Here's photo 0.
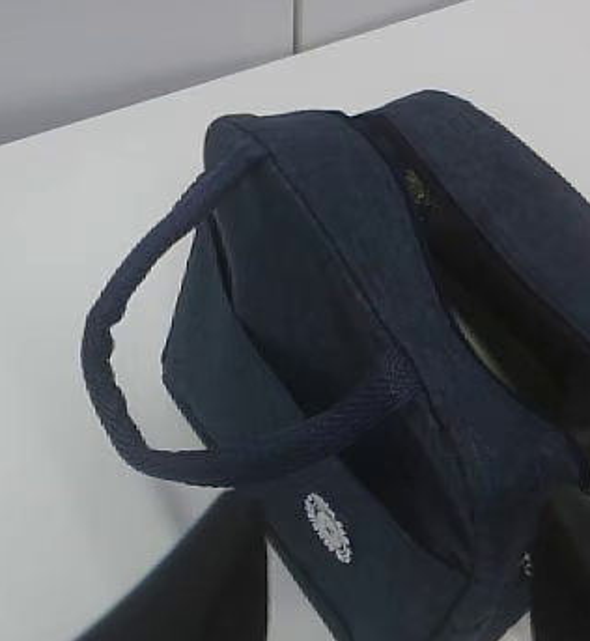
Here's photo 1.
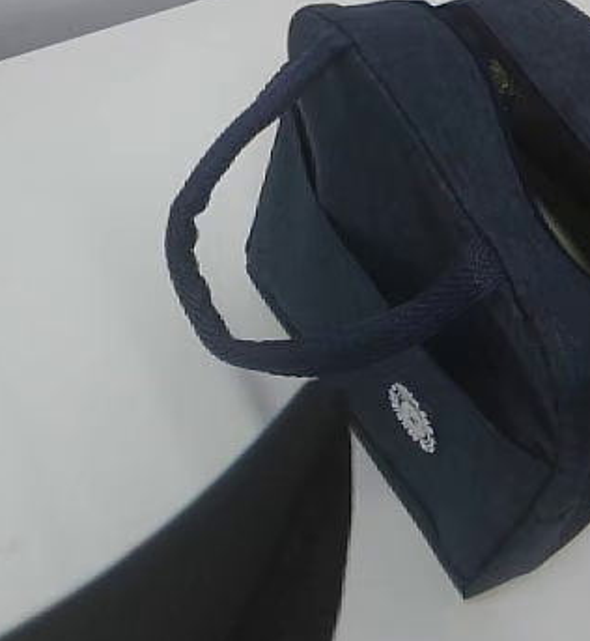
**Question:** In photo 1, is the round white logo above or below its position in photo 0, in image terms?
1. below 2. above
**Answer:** 2

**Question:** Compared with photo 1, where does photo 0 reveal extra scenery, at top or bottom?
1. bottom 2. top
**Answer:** 2

